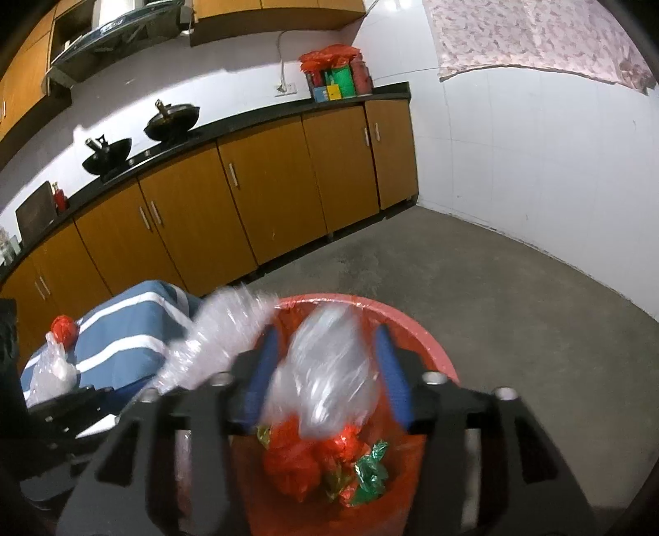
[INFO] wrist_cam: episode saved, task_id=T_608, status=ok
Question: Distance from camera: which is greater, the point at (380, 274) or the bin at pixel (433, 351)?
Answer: the point at (380, 274)

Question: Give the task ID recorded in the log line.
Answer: T_608

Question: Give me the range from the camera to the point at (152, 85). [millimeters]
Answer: about 943 mm

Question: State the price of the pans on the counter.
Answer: Can't tell from the photo.

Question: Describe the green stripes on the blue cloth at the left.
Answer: The stripes are white, not green.

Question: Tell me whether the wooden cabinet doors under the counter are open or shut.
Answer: The wooden cabinet doors under the counter are shut.

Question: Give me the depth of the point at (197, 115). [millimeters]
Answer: about 981 mm

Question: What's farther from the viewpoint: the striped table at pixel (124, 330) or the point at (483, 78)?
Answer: the point at (483, 78)

